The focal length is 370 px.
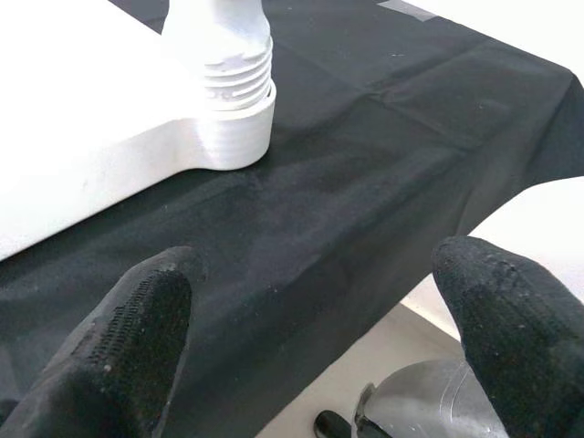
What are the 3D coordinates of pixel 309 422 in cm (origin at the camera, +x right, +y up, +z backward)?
(2.9, -42.2, -76.6)

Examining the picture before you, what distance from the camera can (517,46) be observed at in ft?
1.641

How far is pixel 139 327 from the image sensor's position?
0.069 metres

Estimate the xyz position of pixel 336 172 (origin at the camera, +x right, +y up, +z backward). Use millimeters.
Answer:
(29, 34, -270)

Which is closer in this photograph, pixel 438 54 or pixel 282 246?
pixel 282 246

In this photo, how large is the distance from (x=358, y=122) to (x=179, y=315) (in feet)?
0.877

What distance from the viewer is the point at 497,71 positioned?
0.415 metres

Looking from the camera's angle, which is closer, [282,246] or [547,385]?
[547,385]

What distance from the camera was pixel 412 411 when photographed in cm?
35.2

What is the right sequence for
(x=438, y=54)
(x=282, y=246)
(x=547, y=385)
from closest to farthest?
(x=547, y=385), (x=282, y=246), (x=438, y=54)

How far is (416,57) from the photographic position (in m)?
0.407

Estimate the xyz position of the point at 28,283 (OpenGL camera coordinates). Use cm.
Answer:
(-13.6, -3.3, -18.8)

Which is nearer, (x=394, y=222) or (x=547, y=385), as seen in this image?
(x=547, y=385)

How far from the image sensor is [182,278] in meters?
0.083

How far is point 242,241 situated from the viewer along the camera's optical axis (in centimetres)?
22.1

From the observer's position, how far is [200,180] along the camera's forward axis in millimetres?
247

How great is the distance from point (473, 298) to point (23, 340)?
7.50 inches

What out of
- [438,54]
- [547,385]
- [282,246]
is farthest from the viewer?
[438,54]

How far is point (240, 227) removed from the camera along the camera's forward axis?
227 mm

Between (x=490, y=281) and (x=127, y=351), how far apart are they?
0.072m

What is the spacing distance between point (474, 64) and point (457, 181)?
0.197 m

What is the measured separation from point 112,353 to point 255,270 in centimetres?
14.8

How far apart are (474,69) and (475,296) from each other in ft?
1.341
